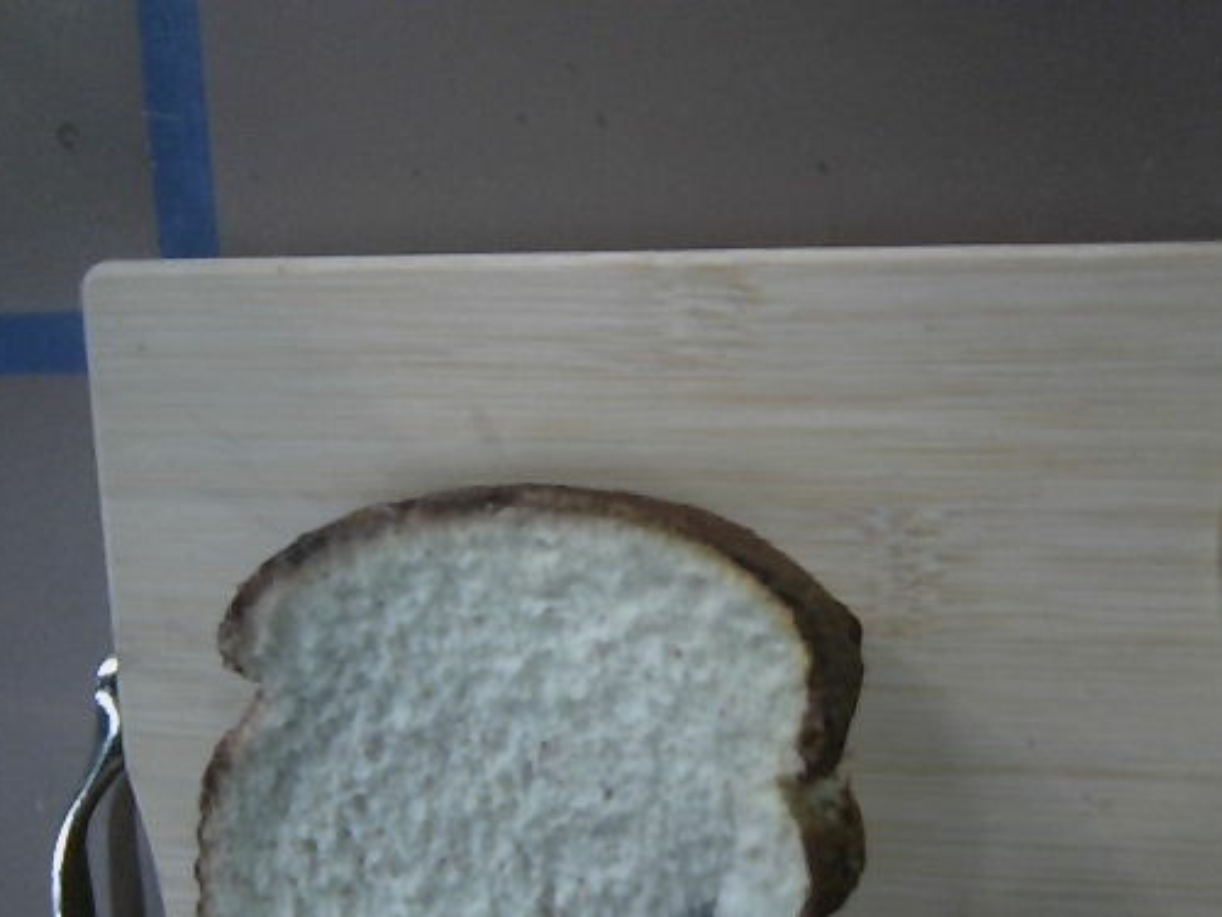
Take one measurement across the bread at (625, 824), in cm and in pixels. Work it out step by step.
Real size ≈ 9.5 cm
Edge pixels: (201, 830), (859, 822)
Size in the image = √((859 − 201)² + (830 − 822)²) = 658 px
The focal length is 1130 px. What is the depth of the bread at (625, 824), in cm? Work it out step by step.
Distance from the camera = focal length × real size ÷ size in the image = 1130 × 9.5 ÷ 658 = 16.3 cm
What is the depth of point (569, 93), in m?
0.168
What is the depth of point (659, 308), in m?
0.160
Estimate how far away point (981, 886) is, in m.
0.173
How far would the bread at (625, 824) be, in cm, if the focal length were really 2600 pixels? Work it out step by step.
Distance from the camera = focal length × real size ÷ size in the image = 2600 × 9.5 ÷ 658 = 37.5 cm
